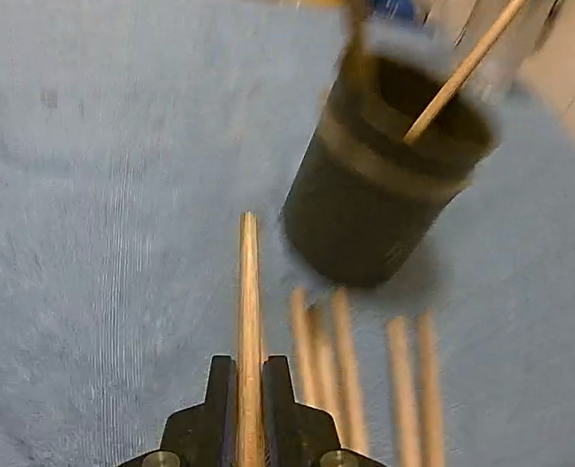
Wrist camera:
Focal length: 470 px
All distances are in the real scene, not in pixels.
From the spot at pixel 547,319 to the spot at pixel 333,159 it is 0.193 meters.
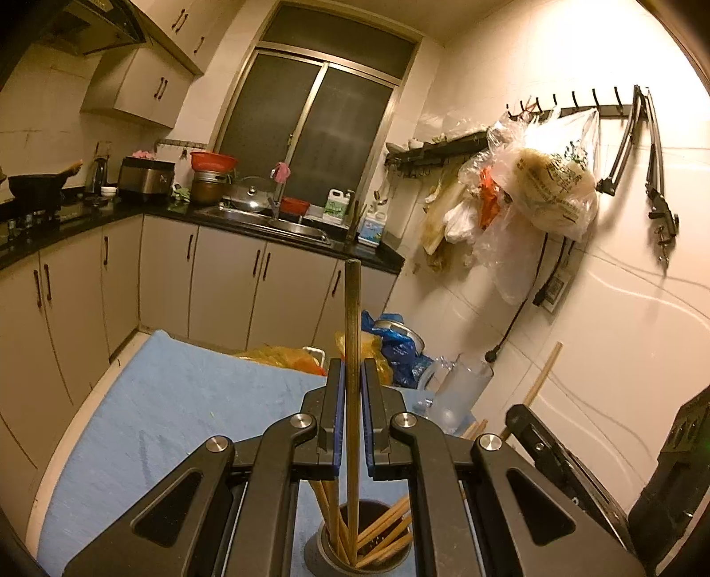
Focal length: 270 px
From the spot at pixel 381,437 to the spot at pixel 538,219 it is 0.624 meters.
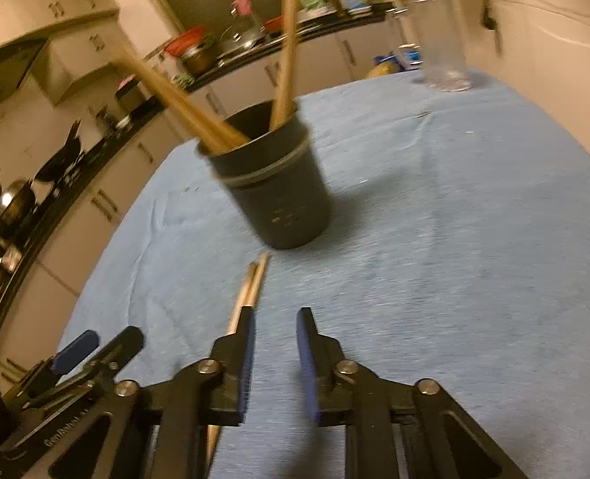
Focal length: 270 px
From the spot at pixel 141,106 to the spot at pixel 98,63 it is 0.503 meters.
